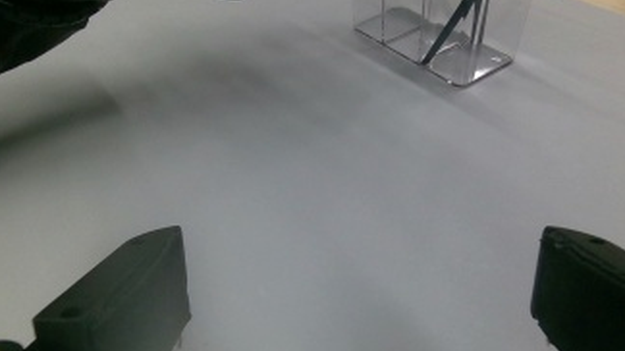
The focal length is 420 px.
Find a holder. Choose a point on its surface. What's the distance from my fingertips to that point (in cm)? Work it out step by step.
Where the fingertips would meet: at (356, 243), depth ≈ 11.2 cm
Holder: at (450, 27), depth ≈ 26.9 cm
Ahead = object depth − fingertip depth = 26.9 − 11.2 = 15.7 cm
Right of the fingertips ≈ 7.3 cm
Down from the fingertips ≈ -13.0 cm
Distance = √(ahead² + right² + down²) = √(15.7² + 7.3² + (-13.0)²) = 21.7 cm
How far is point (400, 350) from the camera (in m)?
0.177
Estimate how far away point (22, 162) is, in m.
0.280
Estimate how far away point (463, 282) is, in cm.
19.5
